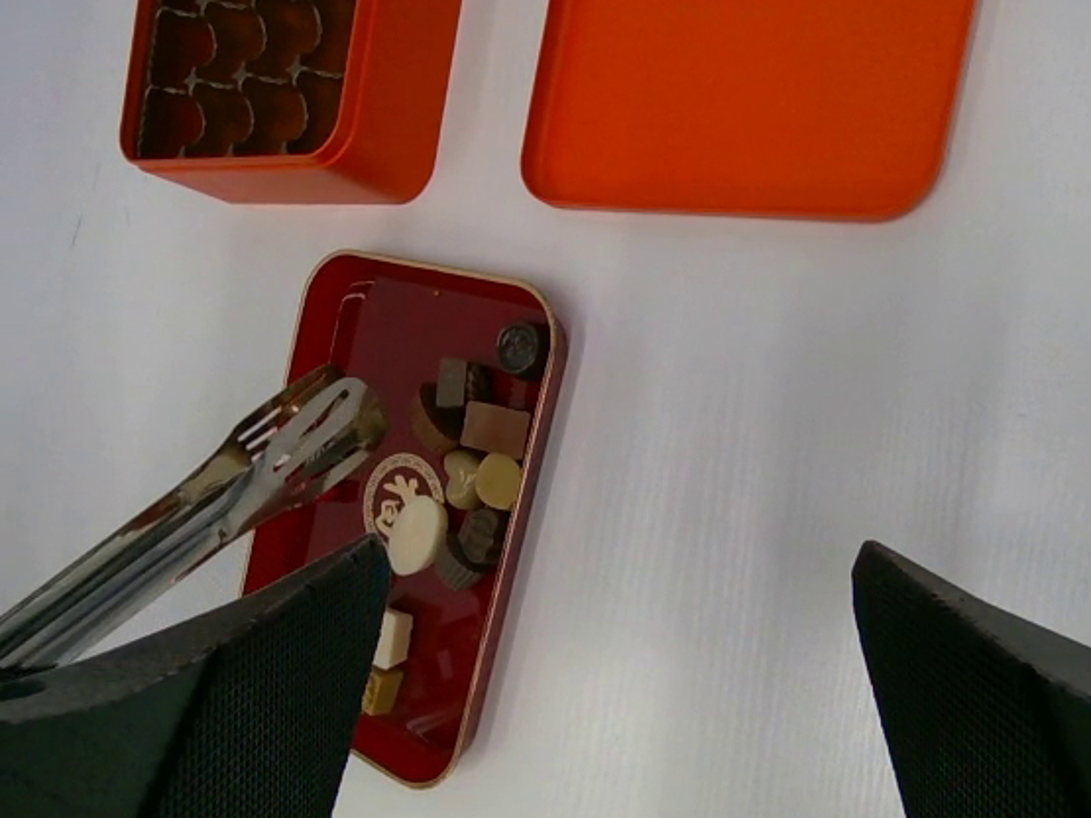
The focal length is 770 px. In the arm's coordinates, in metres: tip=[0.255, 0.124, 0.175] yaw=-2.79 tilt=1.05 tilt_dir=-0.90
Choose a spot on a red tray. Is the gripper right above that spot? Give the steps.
Red tray: pixel (382, 317)
Going straight down, the gripper lands at: (830, 547)
Gap right in the picture ~ -0.230 m
Gap up in the picture ~ 0.117 m
Picture right, in the arm's axes = (cos(yaw), sin(yaw)) = (cos(-2.79), sin(-2.79)) = (-0.939, -0.344)
Picture up, in the arm's axes = (-sin(yaw), cos(yaw)) = (0.344, -0.939)
Move = gap right * picture right + gap up * picture up = -0.230 * (-0.939, -0.344) + 0.117 * (0.344, -0.939) = (0.256, -0.031) m
Goal = tip + move = (0.255, 0.124) + (0.256, -0.031) = (0.511, 0.093) m
Distance to move = sqrt(0.256**2 + (-0.031)**2) = 0.258 m
Lined up (within 0.02 m)? 0.258 >= 0.02, so no
